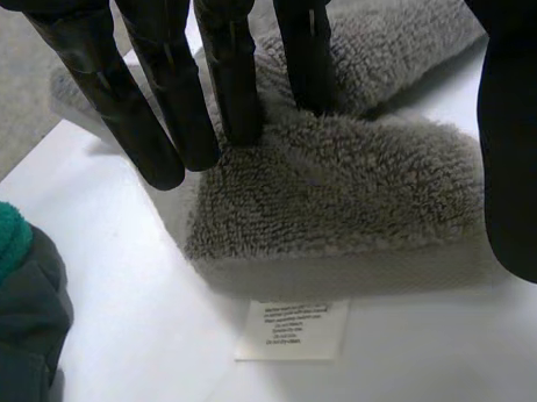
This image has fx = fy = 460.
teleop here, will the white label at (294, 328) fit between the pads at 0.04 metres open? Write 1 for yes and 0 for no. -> 1
